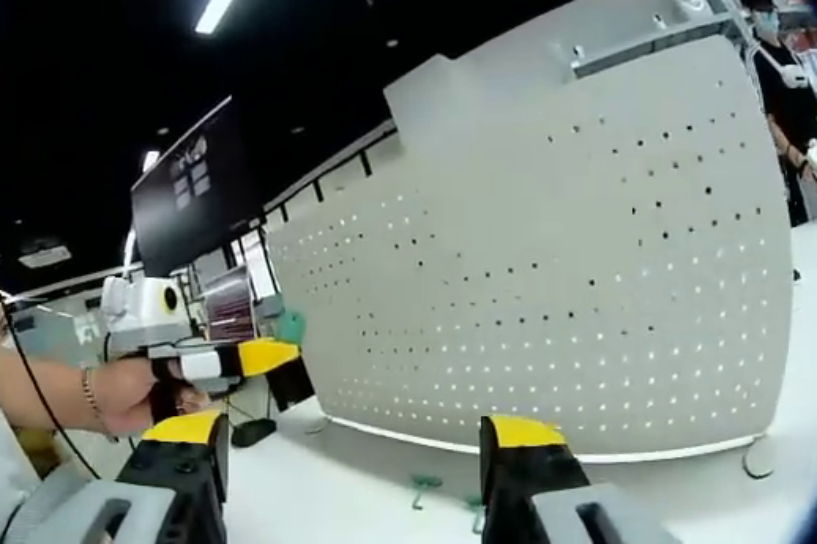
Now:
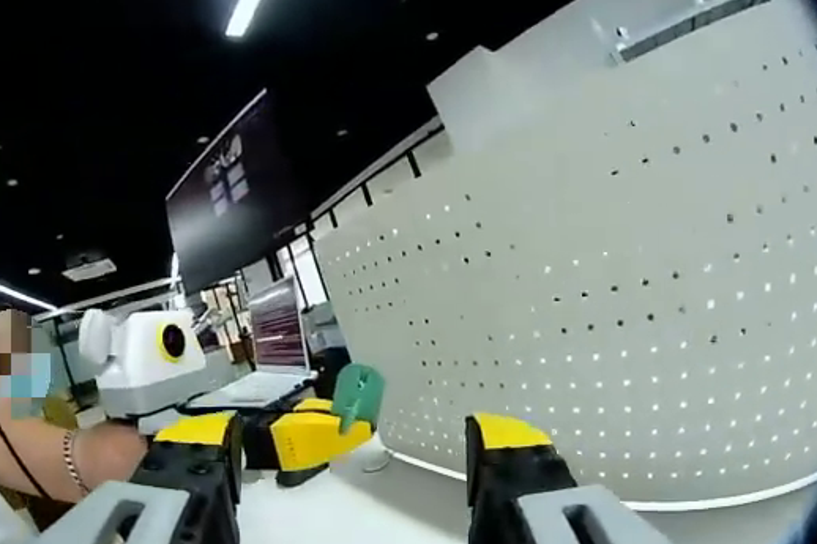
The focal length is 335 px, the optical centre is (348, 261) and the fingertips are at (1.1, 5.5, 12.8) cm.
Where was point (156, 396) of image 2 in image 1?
[158, 337]
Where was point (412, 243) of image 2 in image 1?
[361, 235]
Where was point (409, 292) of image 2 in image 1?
[357, 279]
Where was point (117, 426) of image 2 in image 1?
[132, 358]
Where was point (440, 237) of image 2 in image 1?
[390, 233]
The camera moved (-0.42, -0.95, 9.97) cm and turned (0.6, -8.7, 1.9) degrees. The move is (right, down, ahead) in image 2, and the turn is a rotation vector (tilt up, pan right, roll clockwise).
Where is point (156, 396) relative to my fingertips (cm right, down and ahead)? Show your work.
Match in image 1: (158, 337)
Lens distortion: large, but it has little effect on this depth
With the camera's turn undone = (158, 337) rotated by (-0.6, 8.7, -1.9) degrees = (222, 340)
Shift in x = 222 − 156 = 66 px
Pixels from centre = 222 − 348 = -126 px
Depth = (focal length × move right − pixels from centre × move ahead) ÷ shift = (335 × (-0.42) − (-126) × 9.97) ÷ 66 = (-140.7 − (-1256.22)) ÷ 66 = 1115.52 ÷ 66 = 16.9 cm
Right of the camera ≈ -11.7 cm
Down from the camera ≈ 8.4 cm
From the fingertips = (right, down, depth) − fingertips = (-11.7, 8.4, 16.9) − (1.1, 5.5, 12.8) = (-12.8, 2.9, 4.1) cm
Would the fingertips close on that exact spot? no
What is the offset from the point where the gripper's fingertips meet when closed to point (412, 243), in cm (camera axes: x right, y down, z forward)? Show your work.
Match in image 1: (361, 235)
Lens distortion: small
With the camera's turn undone = (361, 235) rotated by (-0.6, 8.7, -1.9) degrees = (412, 237)
Shift in y = 237 − 243 = -6 px, too small to triangulate
Depth by eye ≈ 34.6 cm
Right of the camera = (x − centre x) × depth ÷ focal length = (412 − 348) × 34.6 ÷ 335 = 6.6 cm
Down from the camera = (y − centre y) × depth ÷ focal length = (243 − 261) × 34.6 ÷ 335 = -1.9 cm
From the fingertips = (right, down, depth) − fingertips = (6.6, -1.9, 34.6) − (1.1, 5.5, 12.8) = (5.5, -7.4, 21.8) cm
Would the fingertips close on that exact spot? no
